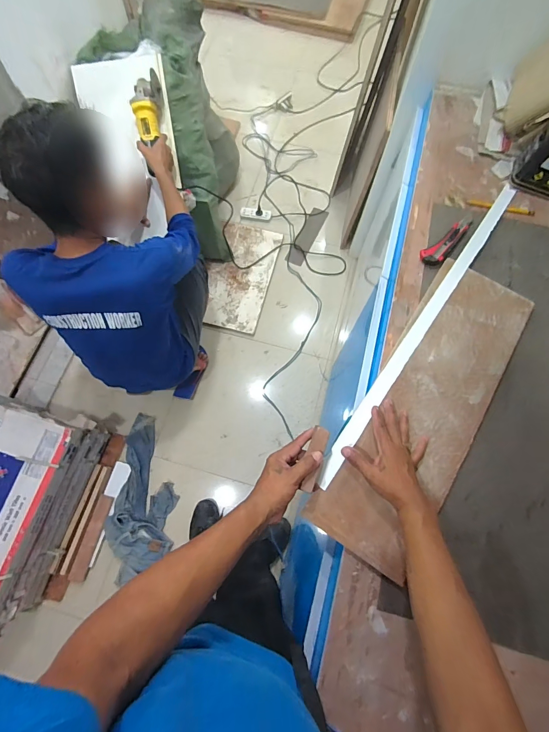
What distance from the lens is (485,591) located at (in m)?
0.568

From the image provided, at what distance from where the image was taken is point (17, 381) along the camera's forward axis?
142.8 centimetres

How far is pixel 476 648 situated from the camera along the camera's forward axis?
36.1cm

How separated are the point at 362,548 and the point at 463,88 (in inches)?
45.99

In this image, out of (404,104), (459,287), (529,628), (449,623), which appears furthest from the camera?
(404,104)

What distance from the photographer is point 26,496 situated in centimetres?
106.8

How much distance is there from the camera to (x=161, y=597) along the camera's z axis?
37.0 centimetres

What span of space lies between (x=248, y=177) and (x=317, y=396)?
1.224m

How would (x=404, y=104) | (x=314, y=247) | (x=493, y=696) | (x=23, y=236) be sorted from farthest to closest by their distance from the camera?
(x=314, y=247) > (x=23, y=236) > (x=404, y=104) > (x=493, y=696)

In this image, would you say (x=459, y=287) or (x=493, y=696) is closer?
(x=493, y=696)

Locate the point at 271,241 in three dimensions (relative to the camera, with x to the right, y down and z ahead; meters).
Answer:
(-0.016, -0.618, 1.687)

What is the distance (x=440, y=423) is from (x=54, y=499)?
3.941 ft

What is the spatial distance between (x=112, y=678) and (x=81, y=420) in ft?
3.277

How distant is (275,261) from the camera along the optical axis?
1.655 m

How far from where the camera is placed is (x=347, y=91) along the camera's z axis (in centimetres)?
196.6

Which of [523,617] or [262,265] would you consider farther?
[262,265]

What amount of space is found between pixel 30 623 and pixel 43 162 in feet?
4.861

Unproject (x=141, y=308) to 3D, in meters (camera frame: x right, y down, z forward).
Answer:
(-0.338, -0.147, 0.865)

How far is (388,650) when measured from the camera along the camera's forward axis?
0.538 meters

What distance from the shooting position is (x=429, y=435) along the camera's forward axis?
24.36 inches

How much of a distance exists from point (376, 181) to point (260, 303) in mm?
675

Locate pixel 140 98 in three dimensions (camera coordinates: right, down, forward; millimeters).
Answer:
(-413, -822, 1048)

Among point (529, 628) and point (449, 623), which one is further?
point (529, 628)
